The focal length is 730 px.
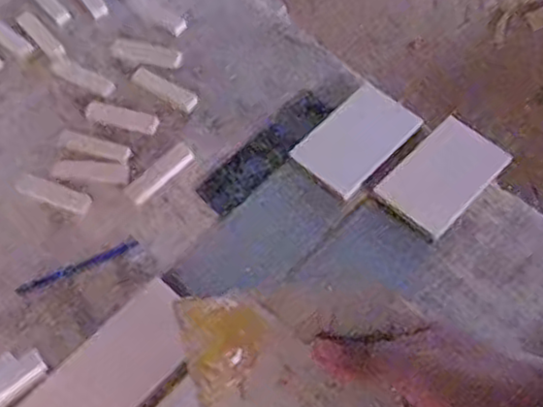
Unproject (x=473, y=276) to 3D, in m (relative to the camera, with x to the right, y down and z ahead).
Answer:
(0.212, 0.077, 0.750)

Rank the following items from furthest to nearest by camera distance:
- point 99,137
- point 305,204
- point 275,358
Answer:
point 99,137 > point 305,204 > point 275,358

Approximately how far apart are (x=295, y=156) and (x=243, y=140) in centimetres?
6.7

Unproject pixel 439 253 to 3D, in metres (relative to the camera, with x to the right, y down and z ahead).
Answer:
(0.179, 0.053, 0.764)

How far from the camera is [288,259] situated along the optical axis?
770 mm

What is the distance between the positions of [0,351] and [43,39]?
42.2 cm

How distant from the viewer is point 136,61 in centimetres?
93.7

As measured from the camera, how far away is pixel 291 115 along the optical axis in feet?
2.81

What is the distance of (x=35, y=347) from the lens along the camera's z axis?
0.76 metres

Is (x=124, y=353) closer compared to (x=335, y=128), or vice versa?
(x=124, y=353)

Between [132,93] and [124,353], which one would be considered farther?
[132,93]

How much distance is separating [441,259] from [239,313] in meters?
0.22

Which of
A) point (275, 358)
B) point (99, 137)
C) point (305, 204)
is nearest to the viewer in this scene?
point (275, 358)

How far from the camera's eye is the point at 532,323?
0.71 m

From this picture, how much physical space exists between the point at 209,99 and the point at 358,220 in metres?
0.25

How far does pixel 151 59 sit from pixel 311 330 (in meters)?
0.42

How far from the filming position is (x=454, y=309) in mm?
732

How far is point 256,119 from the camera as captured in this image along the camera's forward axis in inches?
33.98

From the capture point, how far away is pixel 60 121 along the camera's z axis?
89.7 cm

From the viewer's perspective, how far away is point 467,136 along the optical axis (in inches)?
32.13

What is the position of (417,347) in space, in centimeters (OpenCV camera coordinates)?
(14.5, 14.3, 71.3)

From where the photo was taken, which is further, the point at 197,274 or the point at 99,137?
the point at 99,137

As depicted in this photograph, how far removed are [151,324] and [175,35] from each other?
0.39 m
